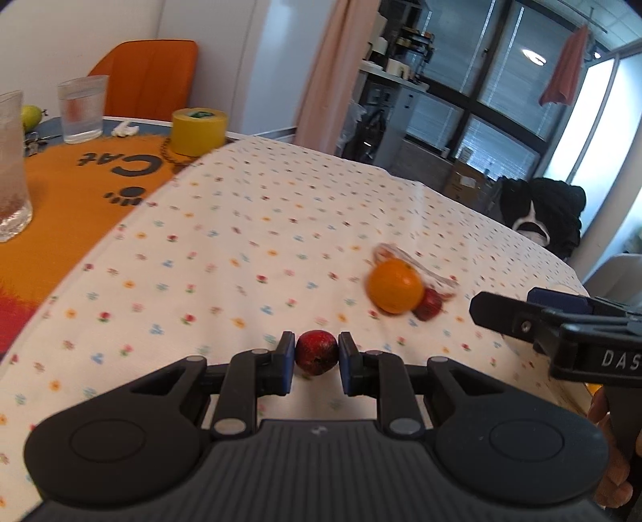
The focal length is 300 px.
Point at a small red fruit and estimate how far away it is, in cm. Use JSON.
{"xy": [316, 352], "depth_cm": 13.3}
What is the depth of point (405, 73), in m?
1.587
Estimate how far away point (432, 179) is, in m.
2.498
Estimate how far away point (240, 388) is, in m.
0.077
